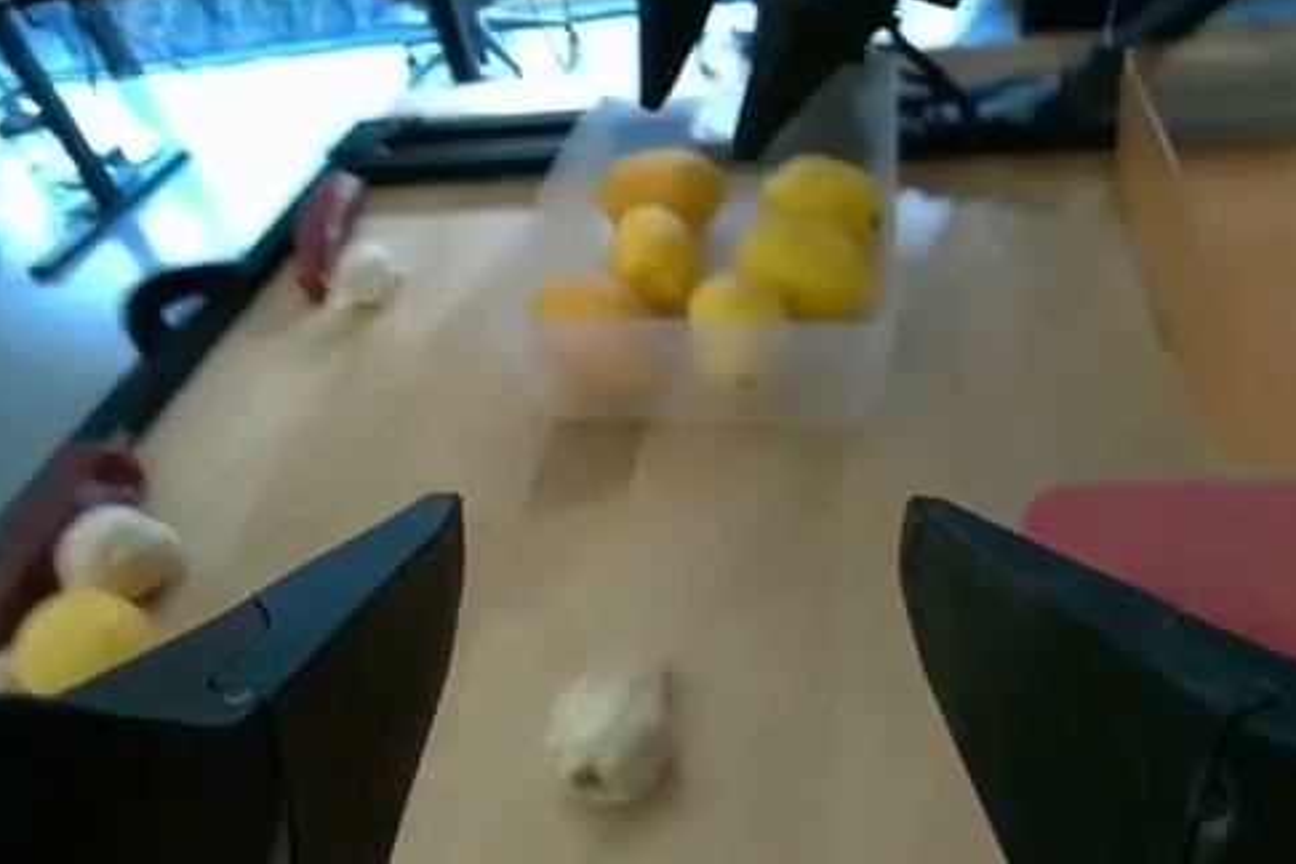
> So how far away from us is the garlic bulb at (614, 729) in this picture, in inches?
10.6in.
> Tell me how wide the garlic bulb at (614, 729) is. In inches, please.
1.6in.
